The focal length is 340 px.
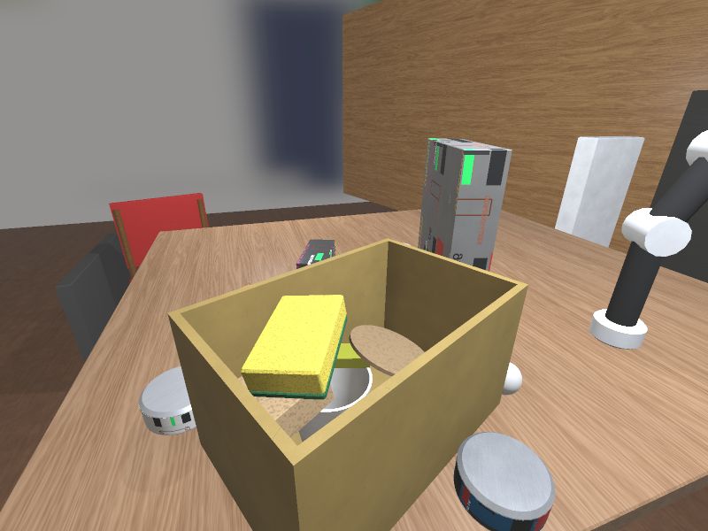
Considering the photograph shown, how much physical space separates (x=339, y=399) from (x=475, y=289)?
0.208m

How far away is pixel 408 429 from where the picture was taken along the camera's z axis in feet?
0.860

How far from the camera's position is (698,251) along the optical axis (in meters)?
1.792

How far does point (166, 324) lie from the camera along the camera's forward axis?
59.0cm

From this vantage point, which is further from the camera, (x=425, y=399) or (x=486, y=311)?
(x=486, y=311)

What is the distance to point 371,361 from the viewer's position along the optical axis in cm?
33.5

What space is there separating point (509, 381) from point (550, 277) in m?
0.441

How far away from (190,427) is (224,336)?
0.131 m

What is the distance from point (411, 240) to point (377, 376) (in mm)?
580

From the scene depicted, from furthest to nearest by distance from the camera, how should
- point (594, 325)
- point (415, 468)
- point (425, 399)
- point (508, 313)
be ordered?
point (594, 325), point (508, 313), point (415, 468), point (425, 399)

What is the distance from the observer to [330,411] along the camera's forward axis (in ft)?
1.020

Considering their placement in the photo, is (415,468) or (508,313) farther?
(508,313)

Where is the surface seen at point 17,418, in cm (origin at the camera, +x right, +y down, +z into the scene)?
(-149.7, 67.9, 151.5)

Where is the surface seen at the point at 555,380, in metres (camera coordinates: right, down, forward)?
(0.279, 0.159, 0.473)

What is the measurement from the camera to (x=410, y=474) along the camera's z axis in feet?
0.963

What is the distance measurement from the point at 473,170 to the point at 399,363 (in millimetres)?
242

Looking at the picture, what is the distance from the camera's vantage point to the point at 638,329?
0.524 m

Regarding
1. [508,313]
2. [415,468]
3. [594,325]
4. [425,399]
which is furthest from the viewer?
[594,325]

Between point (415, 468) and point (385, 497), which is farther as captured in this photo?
point (415, 468)

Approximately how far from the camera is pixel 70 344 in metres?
1.993

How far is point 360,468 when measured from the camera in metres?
0.228

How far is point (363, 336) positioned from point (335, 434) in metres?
0.186

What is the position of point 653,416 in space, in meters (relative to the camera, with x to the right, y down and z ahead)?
(0.366, 0.185, 0.417)
